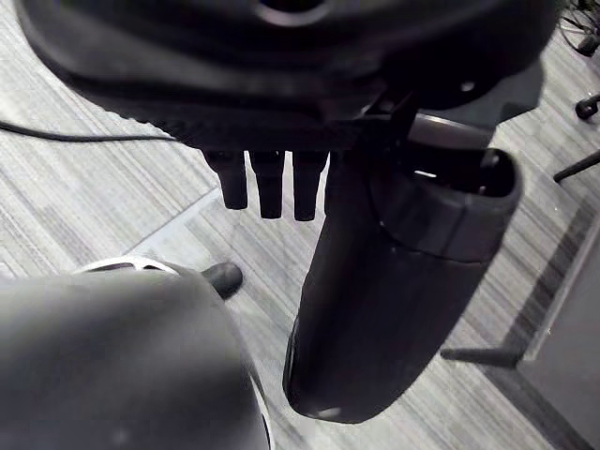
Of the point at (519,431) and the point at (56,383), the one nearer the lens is the point at (56,383).
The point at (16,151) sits 56.4 centimeters from the camera.
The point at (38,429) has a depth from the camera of 7.4 centimeters.
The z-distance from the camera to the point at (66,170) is 57.2 centimeters.
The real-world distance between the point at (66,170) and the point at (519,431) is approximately 108.7 centimeters.
